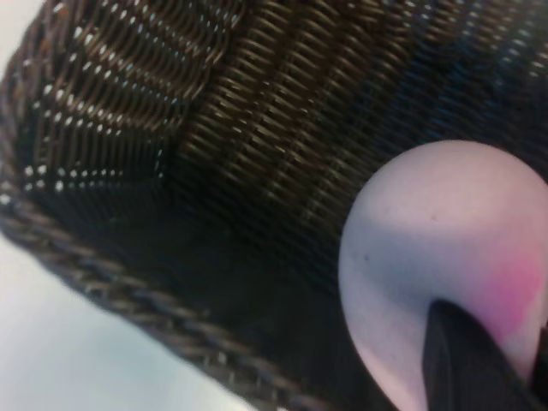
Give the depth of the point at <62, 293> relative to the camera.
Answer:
277 mm
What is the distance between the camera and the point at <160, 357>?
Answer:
261 mm
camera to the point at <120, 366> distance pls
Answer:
264 mm
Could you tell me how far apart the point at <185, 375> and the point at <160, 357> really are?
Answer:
18 mm
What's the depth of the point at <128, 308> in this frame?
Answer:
187 mm
